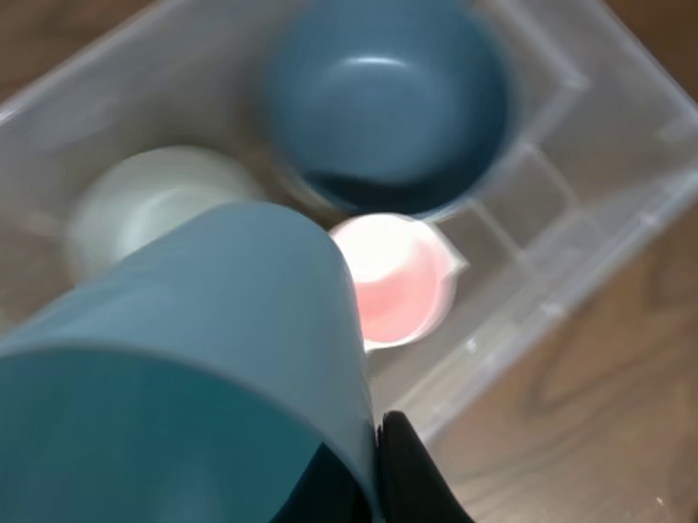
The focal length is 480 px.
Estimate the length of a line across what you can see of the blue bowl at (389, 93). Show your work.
Real size ≈ 16.9 cm
Edges: (268, 107), (513, 107)
Size in pixels = 513 - 268 = 245 px
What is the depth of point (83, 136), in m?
0.385
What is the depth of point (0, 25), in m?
0.392
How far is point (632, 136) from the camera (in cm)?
42.9
